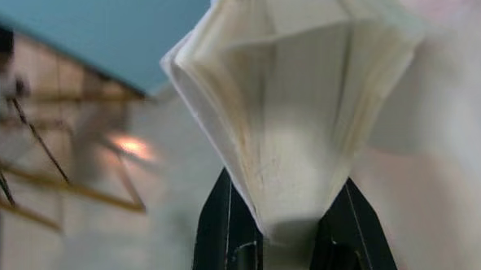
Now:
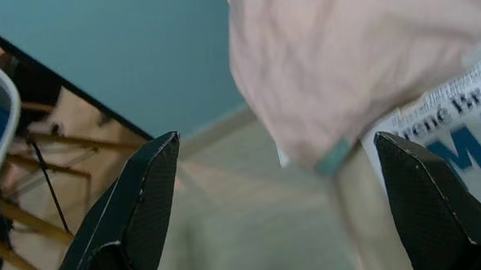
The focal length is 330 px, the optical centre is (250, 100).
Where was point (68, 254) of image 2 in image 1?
on the gripper
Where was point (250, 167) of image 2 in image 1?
hidden
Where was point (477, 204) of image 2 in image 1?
on the gripper
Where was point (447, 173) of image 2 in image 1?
on the gripper
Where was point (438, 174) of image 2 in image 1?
on the gripper
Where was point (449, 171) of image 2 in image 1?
on the gripper
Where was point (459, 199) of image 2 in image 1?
on the gripper
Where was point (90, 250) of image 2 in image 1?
on the gripper
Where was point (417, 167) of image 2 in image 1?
on the gripper
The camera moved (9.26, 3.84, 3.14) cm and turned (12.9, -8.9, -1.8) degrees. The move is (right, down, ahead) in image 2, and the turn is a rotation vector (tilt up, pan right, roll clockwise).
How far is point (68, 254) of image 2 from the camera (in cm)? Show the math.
In image 1: it moves with the camera, so can't triangulate
Depth: about 6.6 cm
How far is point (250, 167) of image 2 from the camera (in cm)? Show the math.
In image 1: hidden, so can't triangulate
Depth: about 86.3 cm
